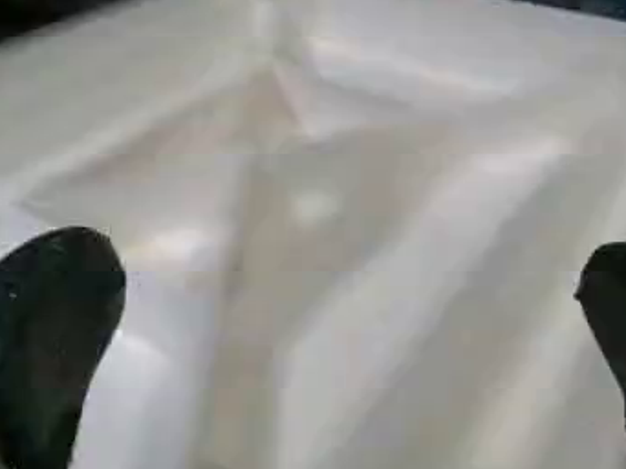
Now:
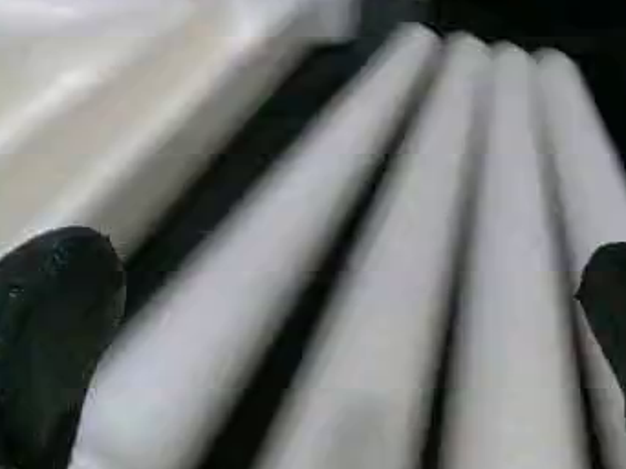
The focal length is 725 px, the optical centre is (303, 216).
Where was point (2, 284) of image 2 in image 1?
on the gripper
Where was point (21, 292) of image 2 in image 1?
on the gripper
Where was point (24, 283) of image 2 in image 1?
on the gripper
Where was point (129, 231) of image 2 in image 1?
out of view
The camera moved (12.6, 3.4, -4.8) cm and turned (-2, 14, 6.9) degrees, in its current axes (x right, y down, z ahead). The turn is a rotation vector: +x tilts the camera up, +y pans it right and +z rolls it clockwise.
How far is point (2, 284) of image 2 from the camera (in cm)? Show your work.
Match in image 1: it moves with the camera, so can't triangulate
Depth by eye ≈ 7.9 cm
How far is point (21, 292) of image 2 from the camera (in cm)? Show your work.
Match in image 1: it moves with the camera, so can't triangulate
Depth by eye ≈ 7.7 cm
